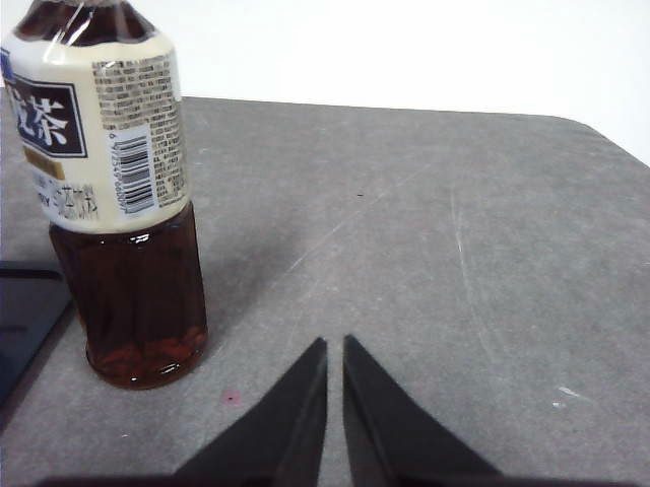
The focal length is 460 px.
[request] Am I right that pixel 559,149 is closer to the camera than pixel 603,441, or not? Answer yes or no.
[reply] no
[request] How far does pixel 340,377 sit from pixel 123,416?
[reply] 11.5 cm
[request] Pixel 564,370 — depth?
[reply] 28.1 cm
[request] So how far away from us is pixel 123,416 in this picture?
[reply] 23.3 cm
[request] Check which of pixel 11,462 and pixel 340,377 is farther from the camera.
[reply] pixel 340,377
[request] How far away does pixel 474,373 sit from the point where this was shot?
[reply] 27.3 cm
